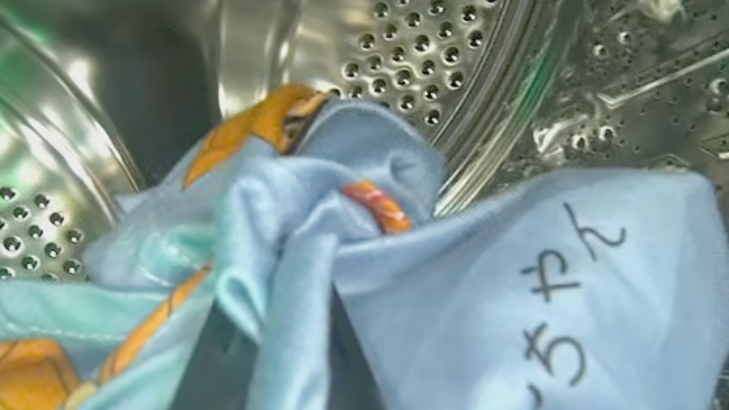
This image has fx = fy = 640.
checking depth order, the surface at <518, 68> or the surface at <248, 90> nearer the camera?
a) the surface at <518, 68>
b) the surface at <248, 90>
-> b)
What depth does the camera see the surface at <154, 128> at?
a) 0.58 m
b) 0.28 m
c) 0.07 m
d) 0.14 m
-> b)
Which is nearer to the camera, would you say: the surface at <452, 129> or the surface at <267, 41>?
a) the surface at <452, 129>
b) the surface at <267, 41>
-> b)
